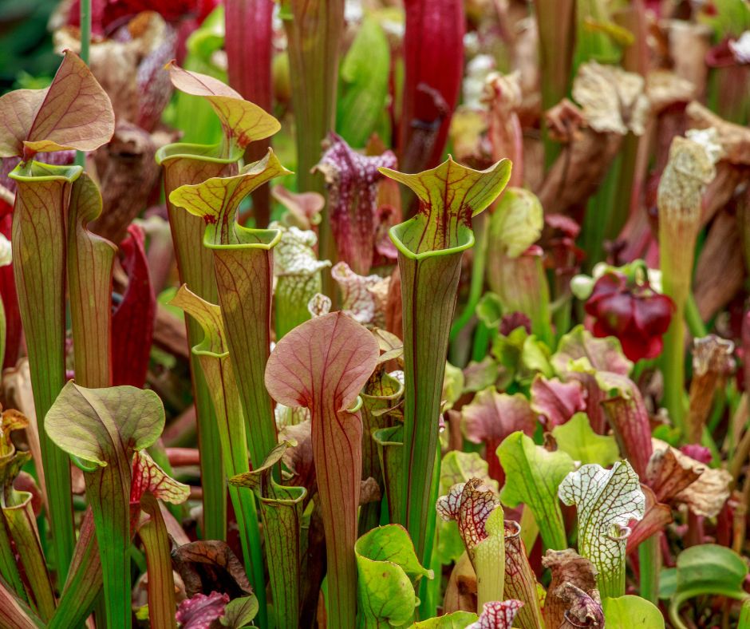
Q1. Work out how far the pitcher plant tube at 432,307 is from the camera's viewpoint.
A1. approximately 1.33m

